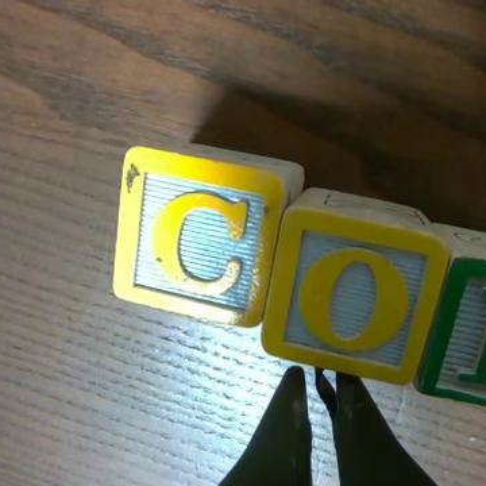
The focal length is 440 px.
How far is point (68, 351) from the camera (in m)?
0.124
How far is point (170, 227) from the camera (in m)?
0.080
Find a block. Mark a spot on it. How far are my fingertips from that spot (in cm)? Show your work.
Where the fingertips would meet: pixel (305, 401), depth ≈ 9.5 cm
Block: pixel (207, 195), depth ≈ 7.8 cm
Forward = object depth - fingertip depth = 7.8 - 9.5 = -1.7 cm
Right of the fingertips ≈ -1.7 cm
Down from the fingertips ≈ -4.3 cm
Total distance = √(forward² + right² + down²) = √((-1.7)² + (-1.7)² + (-4.3)²) = 4.9 cm
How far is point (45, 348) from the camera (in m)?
0.124
